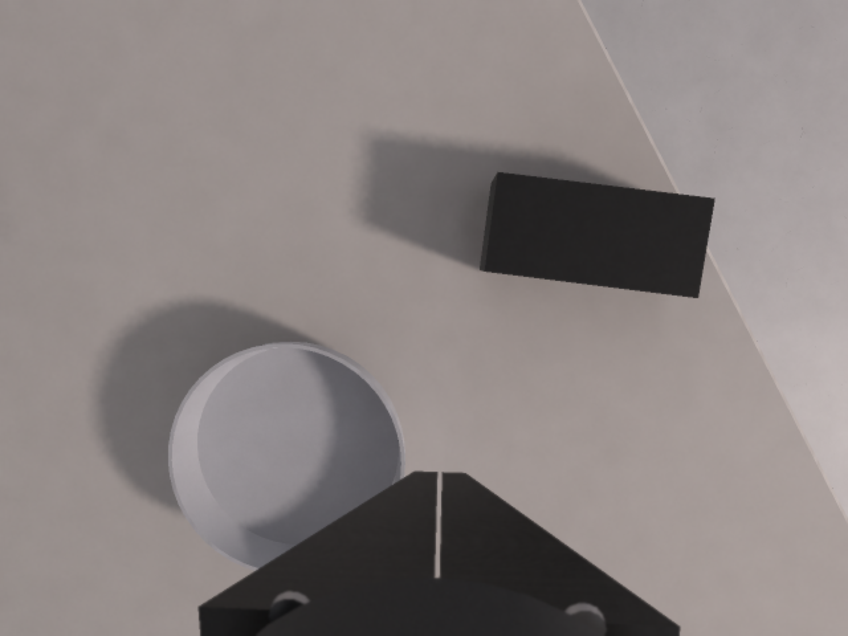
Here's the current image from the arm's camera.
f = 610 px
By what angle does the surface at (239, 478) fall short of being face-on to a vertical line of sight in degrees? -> 0
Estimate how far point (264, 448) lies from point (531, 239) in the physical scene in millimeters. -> 140
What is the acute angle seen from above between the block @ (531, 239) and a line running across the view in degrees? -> 7
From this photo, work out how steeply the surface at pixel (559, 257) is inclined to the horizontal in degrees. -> 0
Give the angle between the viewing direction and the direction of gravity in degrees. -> 6
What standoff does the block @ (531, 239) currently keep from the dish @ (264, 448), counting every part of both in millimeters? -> 59
